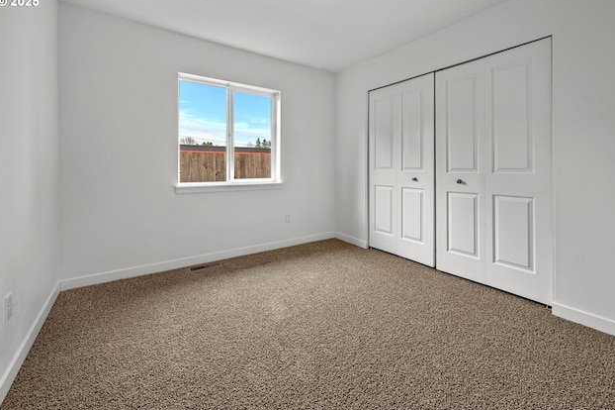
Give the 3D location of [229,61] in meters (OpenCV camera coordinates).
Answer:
(-0.91, -1.67, 3.55)

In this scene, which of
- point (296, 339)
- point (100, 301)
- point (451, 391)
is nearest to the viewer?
point (451, 391)

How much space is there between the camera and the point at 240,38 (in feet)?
10.8

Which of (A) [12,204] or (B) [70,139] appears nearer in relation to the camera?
(A) [12,204]

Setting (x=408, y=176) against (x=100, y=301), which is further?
(x=408, y=176)

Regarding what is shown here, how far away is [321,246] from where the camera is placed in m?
4.21

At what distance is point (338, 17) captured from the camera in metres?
2.86

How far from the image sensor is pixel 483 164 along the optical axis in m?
2.72

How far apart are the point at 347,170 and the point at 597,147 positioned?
2.73 meters

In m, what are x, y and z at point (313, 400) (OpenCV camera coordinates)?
(0.03, 0.89, 1.39)

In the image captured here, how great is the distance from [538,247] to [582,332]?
0.65m

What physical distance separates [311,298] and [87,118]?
8.38ft

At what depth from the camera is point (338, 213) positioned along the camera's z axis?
460cm

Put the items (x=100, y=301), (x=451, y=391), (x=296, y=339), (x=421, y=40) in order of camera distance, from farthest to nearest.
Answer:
(x=421, y=40) > (x=100, y=301) > (x=296, y=339) > (x=451, y=391)

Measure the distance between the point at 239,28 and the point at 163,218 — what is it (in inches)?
82.8

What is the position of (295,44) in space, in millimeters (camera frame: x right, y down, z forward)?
(-140, -1836, 3464)

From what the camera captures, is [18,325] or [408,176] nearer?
[18,325]

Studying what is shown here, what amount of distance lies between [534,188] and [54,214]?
154 inches

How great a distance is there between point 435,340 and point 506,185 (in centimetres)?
151

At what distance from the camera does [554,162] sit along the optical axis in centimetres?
223

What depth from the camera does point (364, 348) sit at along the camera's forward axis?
1.81 meters

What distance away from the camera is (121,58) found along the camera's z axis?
9.46 feet

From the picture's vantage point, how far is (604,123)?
198 cm
